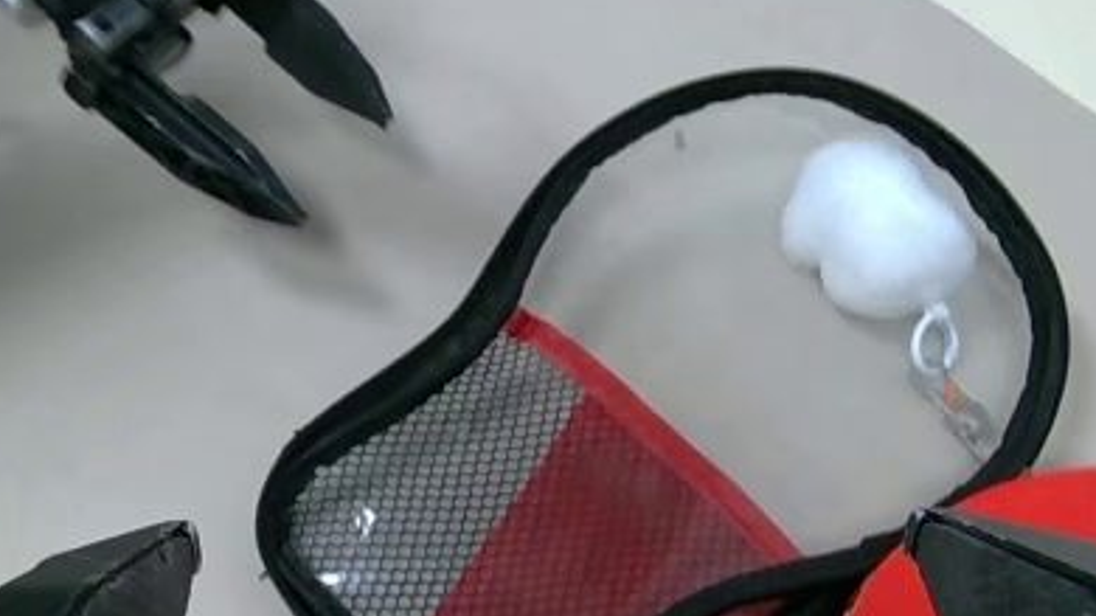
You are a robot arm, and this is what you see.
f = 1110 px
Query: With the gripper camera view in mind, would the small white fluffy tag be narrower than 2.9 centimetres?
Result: No
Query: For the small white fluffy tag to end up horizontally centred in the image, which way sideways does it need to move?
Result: Left
